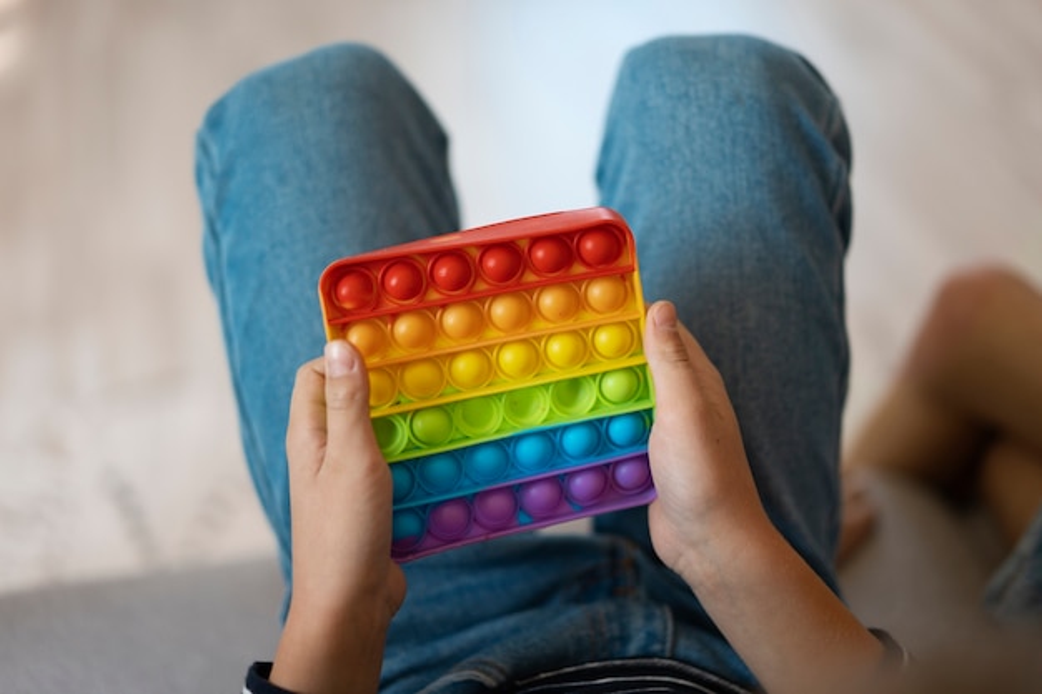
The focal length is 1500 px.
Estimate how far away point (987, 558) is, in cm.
79.1
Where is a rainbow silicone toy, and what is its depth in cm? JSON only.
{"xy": [503, 375], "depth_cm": 59.3}
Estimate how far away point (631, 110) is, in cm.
71.8
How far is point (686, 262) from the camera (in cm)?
66.8
